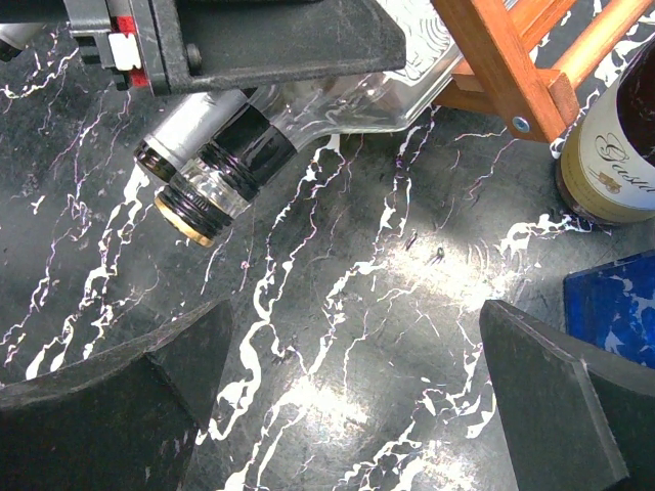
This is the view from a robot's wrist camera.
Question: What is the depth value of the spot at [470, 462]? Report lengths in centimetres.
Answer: 28.0

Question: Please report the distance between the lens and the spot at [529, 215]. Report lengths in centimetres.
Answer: 30.0

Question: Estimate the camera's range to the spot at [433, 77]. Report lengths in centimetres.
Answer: 17.1

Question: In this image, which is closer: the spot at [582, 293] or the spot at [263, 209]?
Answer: spot at [582, 293]

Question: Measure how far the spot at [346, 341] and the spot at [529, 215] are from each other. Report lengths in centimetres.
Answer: 15.5

